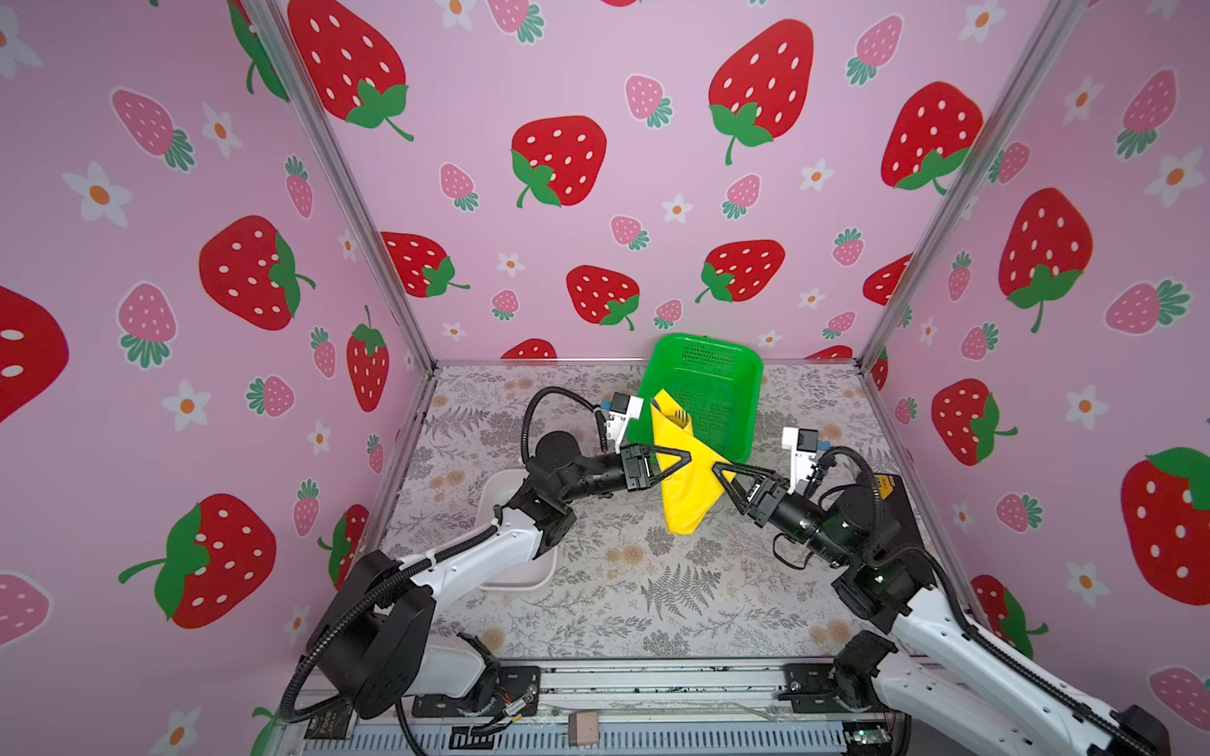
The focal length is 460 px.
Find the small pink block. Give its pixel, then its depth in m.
(582, 727), 0.701 m
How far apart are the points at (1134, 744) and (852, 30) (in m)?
0.959
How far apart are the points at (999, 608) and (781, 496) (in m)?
0.596
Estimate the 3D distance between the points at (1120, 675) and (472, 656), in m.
0.850
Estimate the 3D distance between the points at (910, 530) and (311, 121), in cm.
134.4
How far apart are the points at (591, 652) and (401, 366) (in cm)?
83.2
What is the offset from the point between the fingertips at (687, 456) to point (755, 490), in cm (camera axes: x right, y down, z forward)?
8.5, 4.0, -6.2
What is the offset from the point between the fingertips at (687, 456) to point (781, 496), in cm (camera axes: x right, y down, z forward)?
11.0, 4.2, -8.9
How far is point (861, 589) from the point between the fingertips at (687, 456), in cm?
27.5
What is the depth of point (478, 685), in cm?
65.2
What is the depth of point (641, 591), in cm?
86.2
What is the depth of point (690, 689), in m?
0.768
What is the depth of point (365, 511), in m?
0.995
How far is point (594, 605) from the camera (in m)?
0.846
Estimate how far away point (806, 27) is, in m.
0.737
